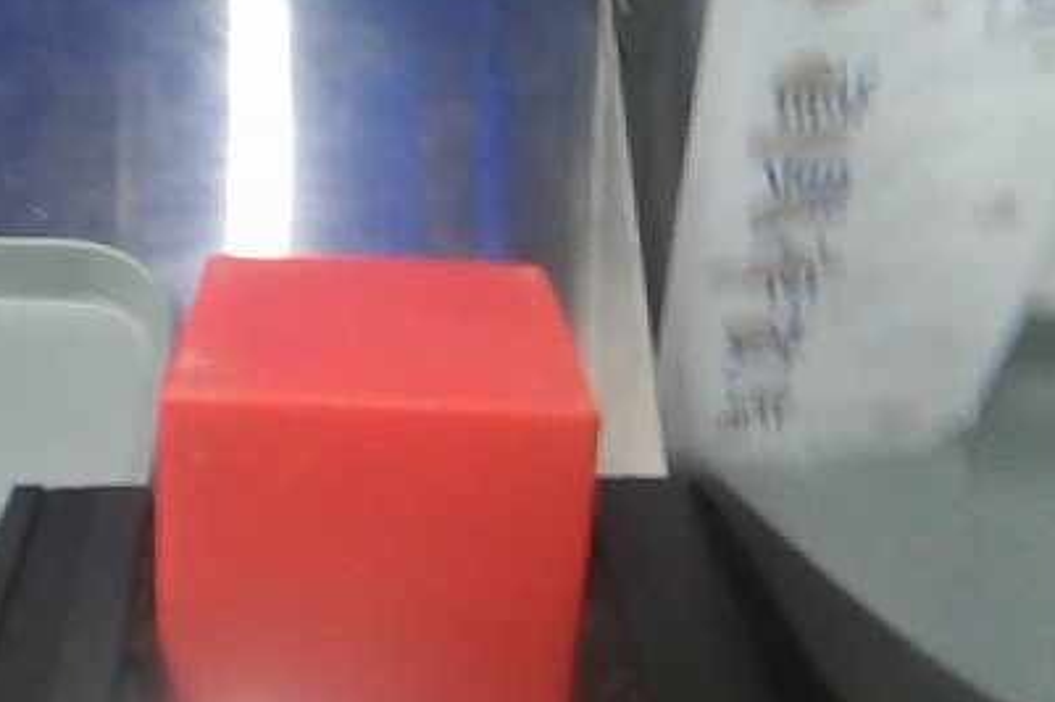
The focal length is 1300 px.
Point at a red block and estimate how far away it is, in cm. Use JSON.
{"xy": [377, 427], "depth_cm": 9.8}
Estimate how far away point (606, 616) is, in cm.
10.0
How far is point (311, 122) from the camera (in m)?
0.40
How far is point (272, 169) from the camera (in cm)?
38.6
